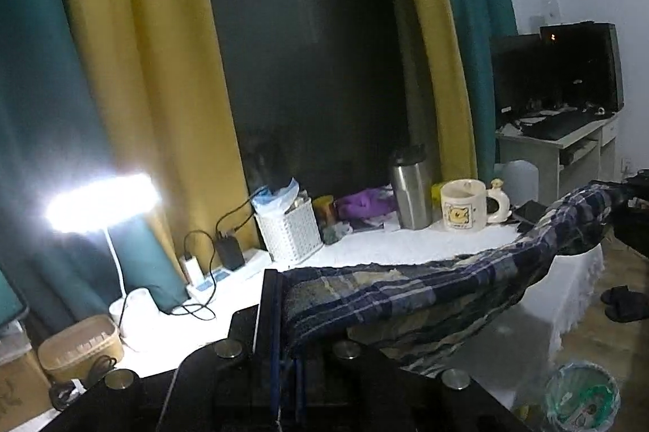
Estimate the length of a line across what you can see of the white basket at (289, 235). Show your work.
True span ≈ 11.6 cm
Edges: (264, 242), (317, 227)
Span in pixels = √((317 − 264)² + (242 − 227)²) = 55 px
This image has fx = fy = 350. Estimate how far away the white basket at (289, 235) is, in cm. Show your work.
Depth = focal length × true span / span in pixels = 350 × 11.6 / 55 = 73.8 cm
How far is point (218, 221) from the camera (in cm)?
70.2
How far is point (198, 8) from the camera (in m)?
0.547
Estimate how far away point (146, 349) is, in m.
0.534
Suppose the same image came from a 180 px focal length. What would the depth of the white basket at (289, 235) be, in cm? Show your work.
Depth = focal length × true span / span in pixels = 180 × 11.6 / 55 = 38.0 cm
